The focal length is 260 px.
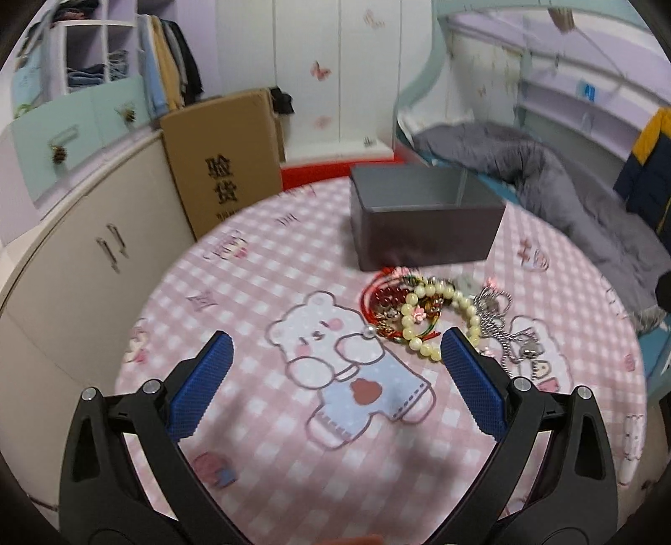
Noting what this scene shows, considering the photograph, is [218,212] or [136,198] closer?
[136,198]

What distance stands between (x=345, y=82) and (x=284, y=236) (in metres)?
1.520

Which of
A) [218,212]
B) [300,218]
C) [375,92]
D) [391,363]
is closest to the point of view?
[391,363]

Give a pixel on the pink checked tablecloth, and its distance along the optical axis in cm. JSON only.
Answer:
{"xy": [260, 260], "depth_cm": 25.7}

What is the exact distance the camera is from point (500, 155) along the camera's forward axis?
99.3 centimetres

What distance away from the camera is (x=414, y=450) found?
0.400 ft

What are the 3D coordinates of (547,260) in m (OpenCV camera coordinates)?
(0.258, 0.002, 0.241)

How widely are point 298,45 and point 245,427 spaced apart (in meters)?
1.717

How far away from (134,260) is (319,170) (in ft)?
3.392

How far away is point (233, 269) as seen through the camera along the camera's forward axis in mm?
248

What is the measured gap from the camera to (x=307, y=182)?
140.5cm

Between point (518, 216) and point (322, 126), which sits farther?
point (322, 126)

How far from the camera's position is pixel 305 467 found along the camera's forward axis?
117 millimetres

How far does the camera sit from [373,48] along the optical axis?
1.210 meters

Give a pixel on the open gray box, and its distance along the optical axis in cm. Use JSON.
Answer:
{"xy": [423, 218], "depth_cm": 20.5}

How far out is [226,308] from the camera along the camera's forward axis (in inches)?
8.32

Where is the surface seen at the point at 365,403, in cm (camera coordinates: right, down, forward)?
(1.8, 9.5, 14.9)

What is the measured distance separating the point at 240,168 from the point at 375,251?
909 millimetres

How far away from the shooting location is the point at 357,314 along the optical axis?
206 mm
